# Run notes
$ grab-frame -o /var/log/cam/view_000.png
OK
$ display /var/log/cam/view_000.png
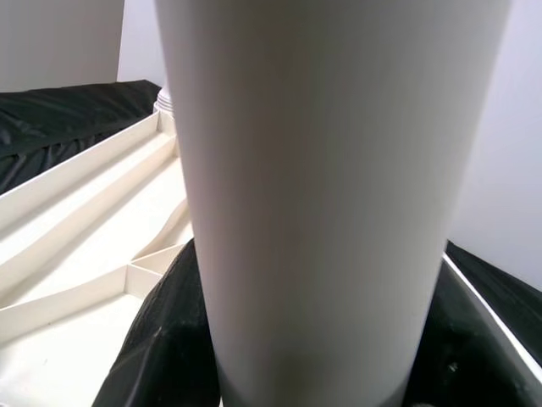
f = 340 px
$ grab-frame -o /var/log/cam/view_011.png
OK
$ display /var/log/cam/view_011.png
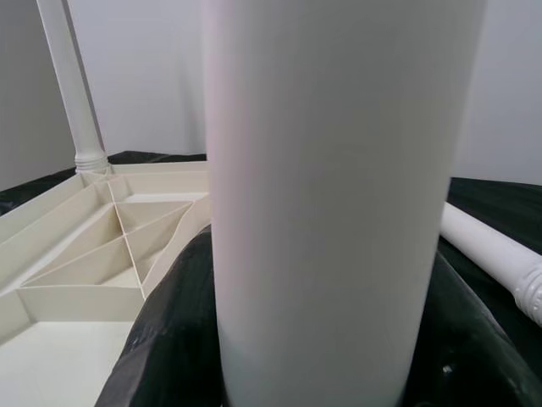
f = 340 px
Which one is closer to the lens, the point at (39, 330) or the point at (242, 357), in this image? the point at (242, 357)
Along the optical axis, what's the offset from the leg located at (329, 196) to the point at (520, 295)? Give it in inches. 7.0 inches
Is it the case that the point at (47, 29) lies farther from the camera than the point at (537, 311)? yes
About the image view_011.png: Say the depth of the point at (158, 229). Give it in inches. 14.6 inches
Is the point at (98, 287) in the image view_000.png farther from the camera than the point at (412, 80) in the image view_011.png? yes
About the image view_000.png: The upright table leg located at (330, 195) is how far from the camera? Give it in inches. 1.9 inches
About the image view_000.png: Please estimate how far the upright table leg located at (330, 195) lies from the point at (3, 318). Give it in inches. 9.8 inches
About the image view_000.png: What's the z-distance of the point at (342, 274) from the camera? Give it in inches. 2.2 inches
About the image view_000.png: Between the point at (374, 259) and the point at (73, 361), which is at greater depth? the point at (73, 361)
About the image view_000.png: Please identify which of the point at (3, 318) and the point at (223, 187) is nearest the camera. the point at (223, 187)
